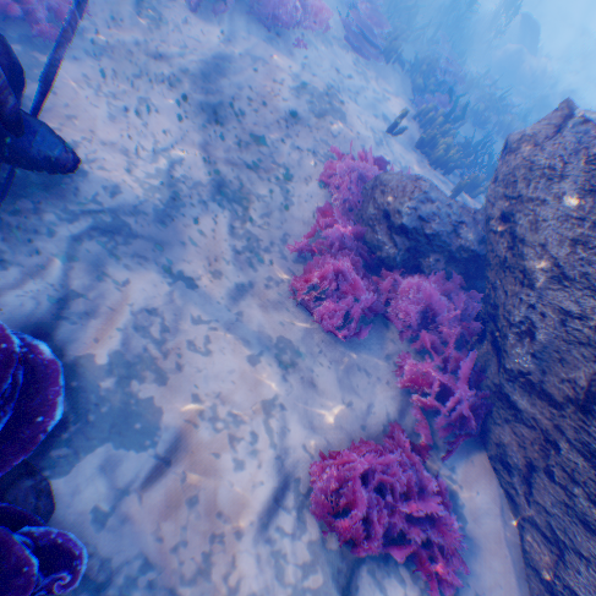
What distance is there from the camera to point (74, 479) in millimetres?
3408

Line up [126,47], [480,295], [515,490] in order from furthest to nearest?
[126,47]
[480,295]
[515,490]

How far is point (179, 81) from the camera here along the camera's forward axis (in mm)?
7392

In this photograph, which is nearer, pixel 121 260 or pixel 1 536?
pixel 1 536

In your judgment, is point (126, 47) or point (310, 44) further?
point (310, 44)

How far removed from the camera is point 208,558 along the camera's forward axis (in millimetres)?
3415

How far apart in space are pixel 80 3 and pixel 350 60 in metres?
7.88

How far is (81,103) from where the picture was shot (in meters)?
6.07

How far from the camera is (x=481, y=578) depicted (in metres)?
4.21

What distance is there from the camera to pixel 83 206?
5118 millimetres

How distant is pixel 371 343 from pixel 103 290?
3.44 m

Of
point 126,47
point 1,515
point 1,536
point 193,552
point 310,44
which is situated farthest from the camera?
point 310,44

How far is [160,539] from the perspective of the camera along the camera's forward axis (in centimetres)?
338

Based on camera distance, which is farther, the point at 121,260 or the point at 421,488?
the point at 121,260

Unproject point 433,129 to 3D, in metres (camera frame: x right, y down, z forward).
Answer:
(3.70, -4.52, 10.48)

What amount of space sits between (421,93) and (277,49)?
561cm

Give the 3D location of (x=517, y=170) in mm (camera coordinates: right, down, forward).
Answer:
(3102, -1783, 5349)

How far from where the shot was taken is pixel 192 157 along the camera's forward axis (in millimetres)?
6489

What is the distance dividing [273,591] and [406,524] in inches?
57.2

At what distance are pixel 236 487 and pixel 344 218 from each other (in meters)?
4.39

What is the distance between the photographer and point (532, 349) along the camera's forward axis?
178 inches

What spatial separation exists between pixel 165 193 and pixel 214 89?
303 centimetres

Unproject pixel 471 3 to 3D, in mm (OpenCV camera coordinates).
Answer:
(7536, -12619, 16823)
